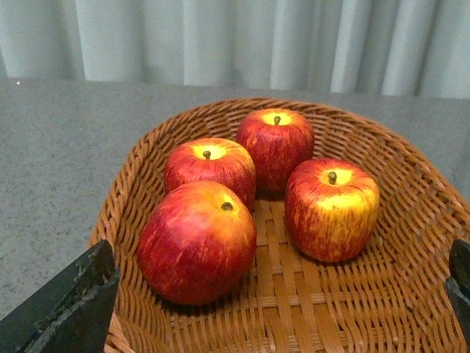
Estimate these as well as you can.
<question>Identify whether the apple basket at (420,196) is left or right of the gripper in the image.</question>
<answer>right</answer>
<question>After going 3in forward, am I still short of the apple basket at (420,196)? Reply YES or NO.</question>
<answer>YES</answer>
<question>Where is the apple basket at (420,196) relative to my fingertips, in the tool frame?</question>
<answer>5.1in to the right / 4.2in down / 6.8in forward</answer>
